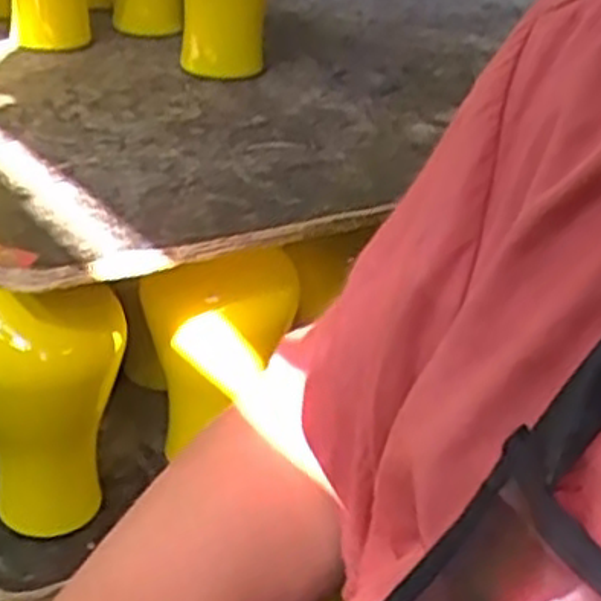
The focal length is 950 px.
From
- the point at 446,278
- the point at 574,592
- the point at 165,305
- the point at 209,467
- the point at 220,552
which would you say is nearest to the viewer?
the point at 574,592

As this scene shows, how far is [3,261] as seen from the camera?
457mm

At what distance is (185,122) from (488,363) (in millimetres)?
467

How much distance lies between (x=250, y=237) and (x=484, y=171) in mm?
254

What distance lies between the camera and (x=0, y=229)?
0.49 meters

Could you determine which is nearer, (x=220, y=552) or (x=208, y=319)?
(x=220, y=552)

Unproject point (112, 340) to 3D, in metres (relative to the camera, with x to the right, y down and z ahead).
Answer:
(-0.111, 0.024, 0.556)

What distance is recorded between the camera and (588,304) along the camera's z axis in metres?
0.23

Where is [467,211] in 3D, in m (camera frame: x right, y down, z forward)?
(0.047, -0.025, 0.274)

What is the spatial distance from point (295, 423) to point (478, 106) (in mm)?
158

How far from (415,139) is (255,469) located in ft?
1.17

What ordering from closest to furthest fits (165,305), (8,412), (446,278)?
(446,278)
(8,412)
(165,305)

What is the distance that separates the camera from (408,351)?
0.959ft

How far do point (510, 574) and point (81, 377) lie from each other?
1.226 ft

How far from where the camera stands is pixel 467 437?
242 mm

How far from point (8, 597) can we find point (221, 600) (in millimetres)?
281

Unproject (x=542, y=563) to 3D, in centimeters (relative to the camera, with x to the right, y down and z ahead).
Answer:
(5.0, 5.5, 20.3)

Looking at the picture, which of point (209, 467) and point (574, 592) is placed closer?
point (574, 592)

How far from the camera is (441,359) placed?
0.26 meters

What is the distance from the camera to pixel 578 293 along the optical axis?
0.23 m

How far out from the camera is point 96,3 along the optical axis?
952mm

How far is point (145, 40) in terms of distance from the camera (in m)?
0.87

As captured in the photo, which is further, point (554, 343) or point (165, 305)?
point (165, 305)
